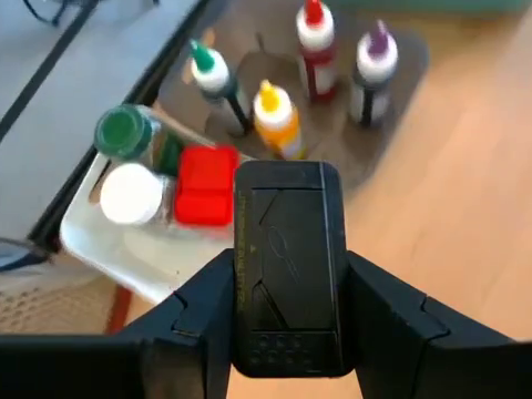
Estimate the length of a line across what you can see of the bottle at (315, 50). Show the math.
Physical size ≈ 2.7 cm
Edge pixels: (300, 52), (334, 49)
Size in the image = √((334 − 300)² + (52 − 49)²) = 34 px
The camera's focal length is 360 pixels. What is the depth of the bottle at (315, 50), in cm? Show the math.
Distance from the camera = focal length × physical size ÷ size in the image = 360 × 2.7 ÷ 34 = 28.6 cm
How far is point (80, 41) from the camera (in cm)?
157.2
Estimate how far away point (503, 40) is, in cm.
33.9
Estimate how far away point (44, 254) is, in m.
0.31
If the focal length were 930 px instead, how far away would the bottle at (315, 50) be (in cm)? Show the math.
Distance from the camera = focal length × physical size ÷ size in the image = 930 × 2.7 ÷ 34 = 73.9 cm
